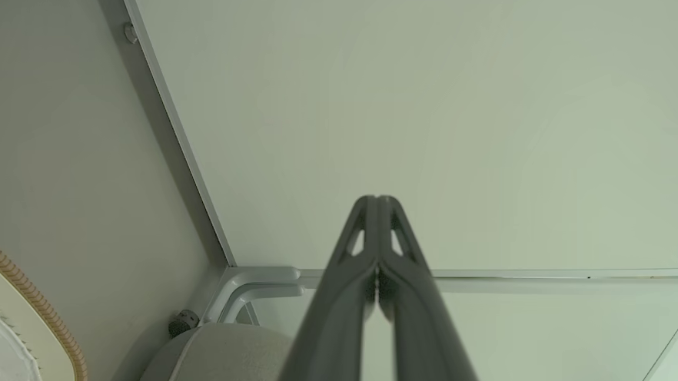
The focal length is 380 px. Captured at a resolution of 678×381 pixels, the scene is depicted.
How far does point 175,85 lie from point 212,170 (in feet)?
0.609

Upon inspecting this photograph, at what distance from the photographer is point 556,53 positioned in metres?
0.556

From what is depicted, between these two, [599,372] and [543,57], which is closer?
[543,57]

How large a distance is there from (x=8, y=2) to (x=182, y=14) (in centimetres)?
22.2

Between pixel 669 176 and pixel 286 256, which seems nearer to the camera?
pixel 669 176

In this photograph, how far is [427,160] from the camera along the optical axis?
71.3 centimetres

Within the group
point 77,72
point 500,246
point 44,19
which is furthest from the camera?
point 500,246

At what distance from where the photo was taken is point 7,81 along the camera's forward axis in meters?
0.498

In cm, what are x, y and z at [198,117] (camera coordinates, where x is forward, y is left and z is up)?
(72.7, 26.4, 14.0)

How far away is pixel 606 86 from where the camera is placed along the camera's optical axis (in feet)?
1.872

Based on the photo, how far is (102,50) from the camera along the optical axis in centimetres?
65.2

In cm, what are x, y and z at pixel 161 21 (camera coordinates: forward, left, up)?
(62.7, 29.2, 28.0)

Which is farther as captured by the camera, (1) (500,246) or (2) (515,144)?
(1) (500,246)

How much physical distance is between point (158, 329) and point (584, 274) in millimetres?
944

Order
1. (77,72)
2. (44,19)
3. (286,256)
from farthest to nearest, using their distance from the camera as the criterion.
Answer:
(286,256), (77,72), (44,19)

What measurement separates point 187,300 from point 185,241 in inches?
5.49

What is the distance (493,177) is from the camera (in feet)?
2.338

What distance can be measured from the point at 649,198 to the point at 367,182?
557 millimetres

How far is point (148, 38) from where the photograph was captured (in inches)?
25.54

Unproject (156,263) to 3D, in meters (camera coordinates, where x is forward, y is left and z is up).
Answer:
(0.789, 0.372, -0.150)

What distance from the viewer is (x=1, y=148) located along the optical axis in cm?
49.1

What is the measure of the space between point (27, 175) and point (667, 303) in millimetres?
1277

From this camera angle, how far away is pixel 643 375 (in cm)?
99.6
